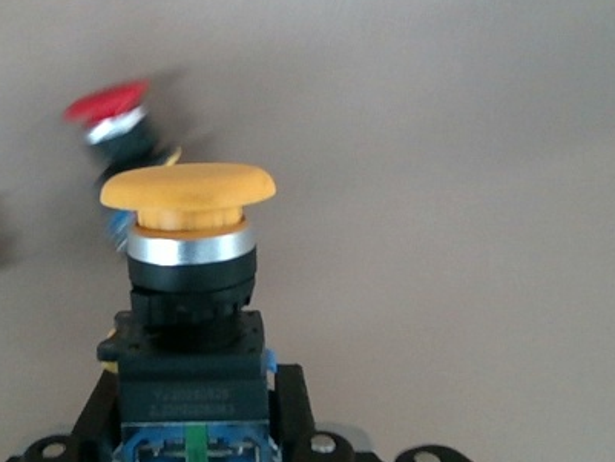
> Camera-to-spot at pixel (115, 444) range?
14 centimeters
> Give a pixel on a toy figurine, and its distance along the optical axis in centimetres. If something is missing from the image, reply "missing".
missing
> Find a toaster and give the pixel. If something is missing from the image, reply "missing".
missing
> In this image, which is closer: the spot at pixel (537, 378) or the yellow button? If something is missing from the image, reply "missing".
the yellow button
